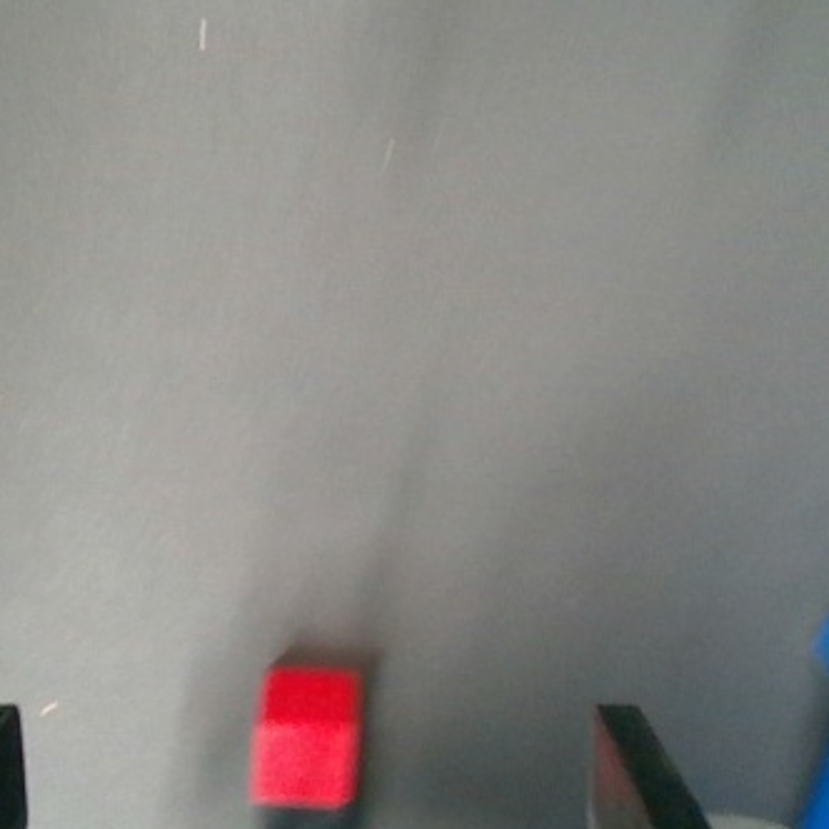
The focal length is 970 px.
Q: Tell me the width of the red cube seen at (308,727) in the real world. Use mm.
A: 38 millimeters.
